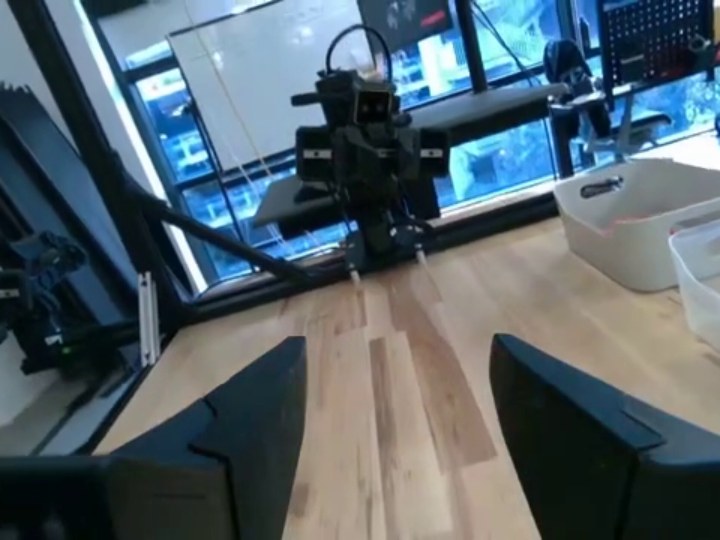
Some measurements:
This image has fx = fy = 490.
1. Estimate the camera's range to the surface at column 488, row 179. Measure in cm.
It's about 342.3 centimeters away.
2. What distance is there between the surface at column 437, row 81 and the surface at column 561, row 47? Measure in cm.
That's roughly 77.6 centimeters.
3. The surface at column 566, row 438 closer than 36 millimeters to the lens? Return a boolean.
False
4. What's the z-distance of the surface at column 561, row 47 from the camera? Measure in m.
Close to 2.978 meters.
